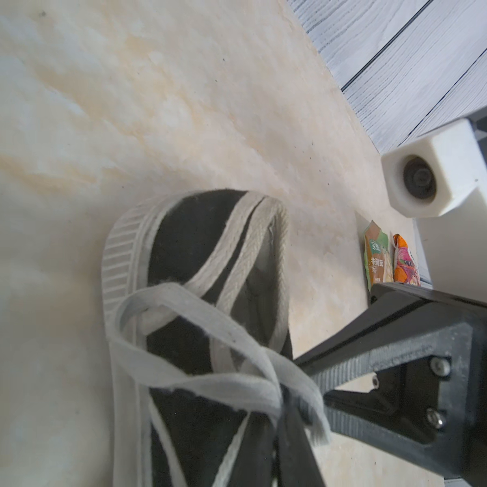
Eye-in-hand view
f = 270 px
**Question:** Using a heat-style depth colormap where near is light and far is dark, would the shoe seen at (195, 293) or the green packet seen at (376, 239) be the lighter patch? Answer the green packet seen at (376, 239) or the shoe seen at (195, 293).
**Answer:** the shoe

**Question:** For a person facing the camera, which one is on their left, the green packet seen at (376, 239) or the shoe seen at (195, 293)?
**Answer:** the green packet

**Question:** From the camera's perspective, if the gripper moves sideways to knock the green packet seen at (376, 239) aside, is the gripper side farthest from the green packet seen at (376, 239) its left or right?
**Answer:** left

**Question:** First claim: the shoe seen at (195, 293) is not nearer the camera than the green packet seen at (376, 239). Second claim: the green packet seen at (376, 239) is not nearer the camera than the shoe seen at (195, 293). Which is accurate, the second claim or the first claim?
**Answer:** the second claim

